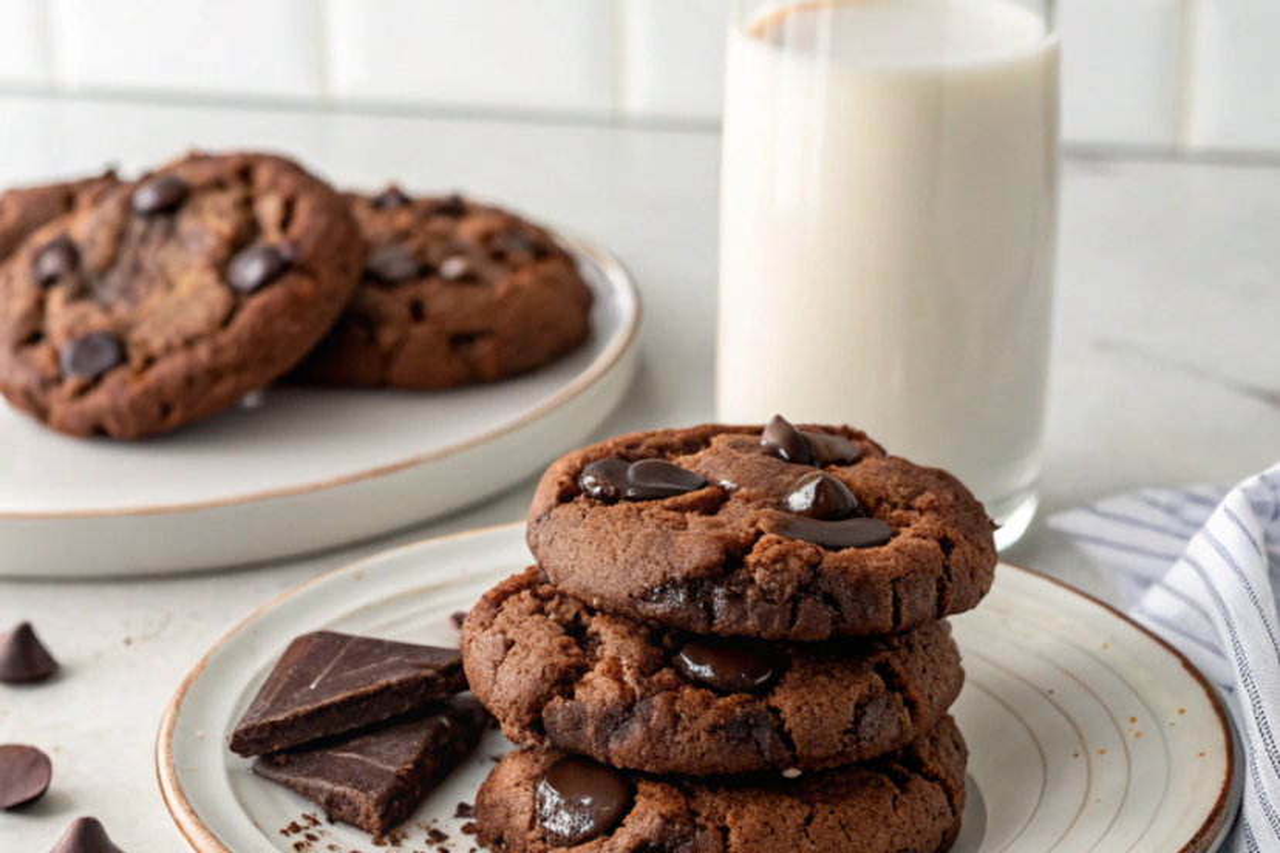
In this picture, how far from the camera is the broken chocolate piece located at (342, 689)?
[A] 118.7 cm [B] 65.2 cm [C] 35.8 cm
C

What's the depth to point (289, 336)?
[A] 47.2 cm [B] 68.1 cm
A

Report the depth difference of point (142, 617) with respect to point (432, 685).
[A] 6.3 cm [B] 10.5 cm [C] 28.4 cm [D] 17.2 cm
A

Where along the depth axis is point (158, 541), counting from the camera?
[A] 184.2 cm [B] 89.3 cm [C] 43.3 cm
C

